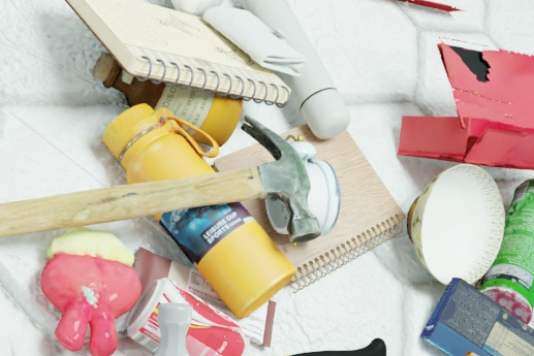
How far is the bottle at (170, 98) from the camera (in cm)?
101.5
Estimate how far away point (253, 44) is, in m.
1.079
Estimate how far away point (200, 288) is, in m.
0.941
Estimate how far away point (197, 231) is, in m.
0.913
